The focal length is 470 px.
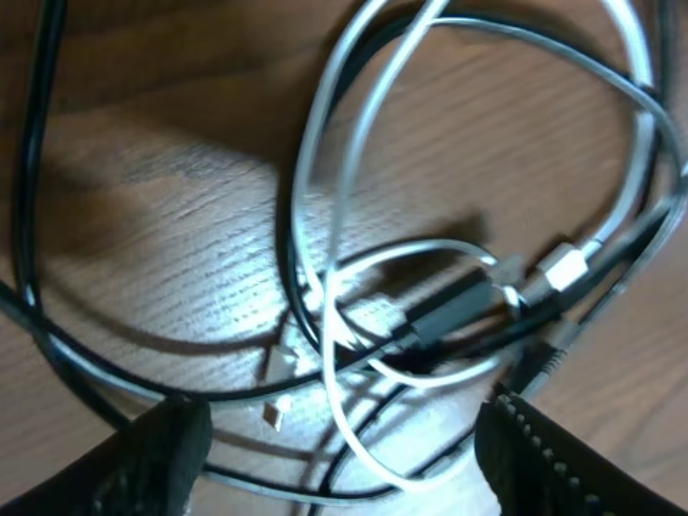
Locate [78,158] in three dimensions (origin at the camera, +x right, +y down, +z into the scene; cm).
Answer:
(-6.1, -2.3, 10.7)

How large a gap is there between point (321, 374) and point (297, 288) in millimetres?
28

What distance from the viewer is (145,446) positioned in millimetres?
75

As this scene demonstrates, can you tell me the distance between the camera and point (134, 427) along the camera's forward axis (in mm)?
77

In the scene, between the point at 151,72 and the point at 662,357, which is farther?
the point at 662,357

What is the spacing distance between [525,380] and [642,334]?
7.8 centimetres

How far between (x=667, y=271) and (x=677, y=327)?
3.7cm

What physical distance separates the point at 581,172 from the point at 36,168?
160mm

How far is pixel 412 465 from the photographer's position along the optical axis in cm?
18.7

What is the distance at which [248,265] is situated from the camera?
0.131 meters

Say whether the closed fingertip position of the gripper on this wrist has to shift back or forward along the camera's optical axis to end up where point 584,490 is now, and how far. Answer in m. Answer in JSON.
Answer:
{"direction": "back", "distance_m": 0.033}

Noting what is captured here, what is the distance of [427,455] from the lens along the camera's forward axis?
0.618ft

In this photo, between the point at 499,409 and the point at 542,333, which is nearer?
the point at 499,409

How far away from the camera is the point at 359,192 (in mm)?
134

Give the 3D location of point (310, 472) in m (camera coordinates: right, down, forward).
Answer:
(-0.012, 0.079, 0.170)

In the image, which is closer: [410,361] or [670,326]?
[410,361]

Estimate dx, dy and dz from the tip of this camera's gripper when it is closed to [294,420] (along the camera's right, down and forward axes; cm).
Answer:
(-1.6, 2.1, 6.3)

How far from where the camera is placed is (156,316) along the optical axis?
5.03 inches

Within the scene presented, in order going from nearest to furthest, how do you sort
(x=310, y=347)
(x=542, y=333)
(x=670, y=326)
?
(x=310, y=347), (x=542, y=333), (x=670, y=326)

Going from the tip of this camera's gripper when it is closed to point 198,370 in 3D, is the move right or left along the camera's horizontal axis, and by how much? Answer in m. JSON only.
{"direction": "left", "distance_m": 0.043}

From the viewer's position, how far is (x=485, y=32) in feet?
0.420

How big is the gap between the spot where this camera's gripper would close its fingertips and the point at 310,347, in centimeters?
5.3

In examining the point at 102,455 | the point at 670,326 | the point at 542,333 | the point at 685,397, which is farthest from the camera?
the point at 685,397

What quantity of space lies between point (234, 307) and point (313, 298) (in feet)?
0.076

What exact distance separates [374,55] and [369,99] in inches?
0.44

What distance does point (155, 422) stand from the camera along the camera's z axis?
8.0 cm

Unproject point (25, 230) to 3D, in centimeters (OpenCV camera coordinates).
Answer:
(-7.4, -0.6, 10.7)
